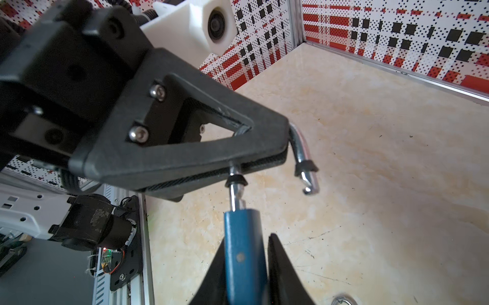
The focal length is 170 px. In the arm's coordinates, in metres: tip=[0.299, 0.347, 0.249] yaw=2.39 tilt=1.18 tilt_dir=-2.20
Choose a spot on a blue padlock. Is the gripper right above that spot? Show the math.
Blue padlock: at (243, 251)
Going straight down, the gripper lands at: (245, 246)
Error right in the image ≈ 0.010 m
Error up in the image ≈ -0.009 m
Image right, in the arm's axes = (cos(yaw), sin(yaw)) = (cos(2.39), sin(2.39)) = (-0.731, 0.683)
Image up, in the arm's axes = (-sin(yaw), cos(yaw)) = (-0.683, -0.731)
Move = error right × image right + error up × image up = 0.010 × (-0.731, 0.683) + (-0.009) × (-0.683, -0.731) = (-0.001, 0.013) m
New position = tip + move = (0.299, 0.347) + (-0.001, 0.013) = (0.298, 0.360) m
Length of the move = √((-0.001)² + 0.013²) = 0.013 m
Lined up (within 0.02 m)? 0.013 < 0.02, so yes
